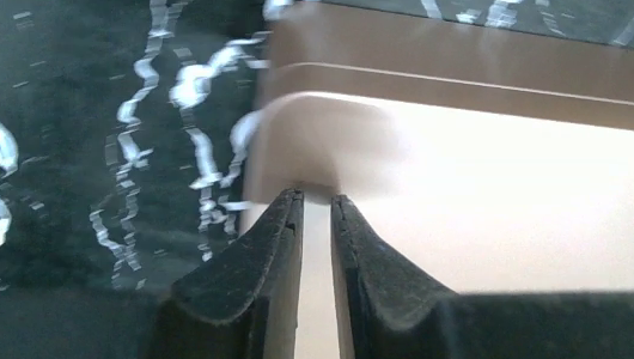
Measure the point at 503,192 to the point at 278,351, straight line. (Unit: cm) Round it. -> Close to 13 cm.
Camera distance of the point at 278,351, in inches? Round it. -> 3 in, roughly.
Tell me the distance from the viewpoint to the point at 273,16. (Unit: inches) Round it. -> Roughly 7 in.
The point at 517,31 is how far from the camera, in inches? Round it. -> I'd estimate 8 in.
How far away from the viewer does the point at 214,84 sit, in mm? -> I'd say 203 mm.
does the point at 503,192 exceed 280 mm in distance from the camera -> no
